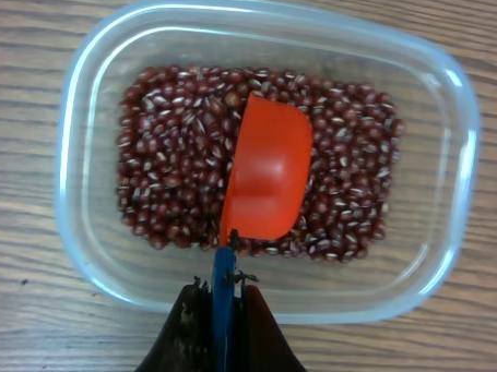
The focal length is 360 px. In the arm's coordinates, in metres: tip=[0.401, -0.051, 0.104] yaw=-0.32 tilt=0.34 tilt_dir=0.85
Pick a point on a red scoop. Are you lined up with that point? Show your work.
Red scoop: at (264, 192)
Spot straight below the gripper: (231, 304)
Error right in the picture ~ 0.019 m
Error up in the picture ~ 0.022 m
Picture right, in the arm's axes = (cos(yaw), sin(yaw)) = (cos(-0.32), sin(-0.32)) = (0.949, -0.315)
Picture up, in the arm's axes = (-sin(yaw), cos(yaw)) = (0.315, 0.949)
Move = error right * picture right + error up * picture up = 0.019 * (0.949, -0.315) + 0.022 * (0.315, 0.949) = (0.025, 0.015) m
Goal = tip + move = (0.401, -0.051) + (0.025, 0.015) = (0.426, -0.036) m
Length of the move = sqrt(0.025**2 + 0.015**2) = 0.029 m
Lined up (within 0.02 m)? 0.029 >= 0.02, so no
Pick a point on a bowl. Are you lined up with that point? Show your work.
Bowl: at (182, 30)
Spot straight below the gripper: (231, 304)
Error right in the picture ~ -0.013 m
Error up in the picture ~ 0.100 m
Picture right, in the arm's axes = (cos(yaw), sin(yaw)) = (cos(-0.32), sin(-0.32)) = (0.949, -0.315)
Picture up, in the arm's axes = (-sin(yaw), cos(yaw)) = (0.315, 0.949)
Move = error right * picture right + error up * picture up = -0.013 * (0.949, -0.315) + 0.100 * (0.315, 0.949) = (0.019, 0.099) m
Goal = tip + move = (0.401, -0.051) + (0.019, 0.099) = (0.420, 0.048) m
Length of the move = sqrt(0.019**2 + 0.099**2) = 0.101 m
Lined up (within 0.02 m)? 0.101 >= 0.02, so no
